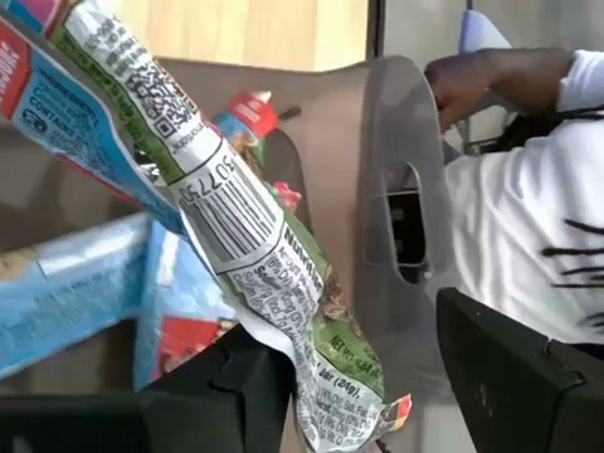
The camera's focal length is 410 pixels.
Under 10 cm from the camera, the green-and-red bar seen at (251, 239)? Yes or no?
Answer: yes
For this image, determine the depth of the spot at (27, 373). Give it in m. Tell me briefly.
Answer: Seen from the camera, the spot at (27, 373) lies at a depth of 0.138 m.
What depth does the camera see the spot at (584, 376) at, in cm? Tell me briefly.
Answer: The spot at (584, 376) sits 5.8 cm from the camera.
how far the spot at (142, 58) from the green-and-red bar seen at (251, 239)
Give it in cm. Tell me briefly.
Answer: distance from the spot at (142, 58) to the green-and-red bar seen at (251, 239) is roughly 3.2 cm
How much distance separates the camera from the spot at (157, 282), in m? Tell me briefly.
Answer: The depth of the spot at (157, 282) is 0.143 m.
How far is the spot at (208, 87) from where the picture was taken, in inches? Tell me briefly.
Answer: Along the camera's viewing axis, the spot at (208, 87) is 7.3 in out.
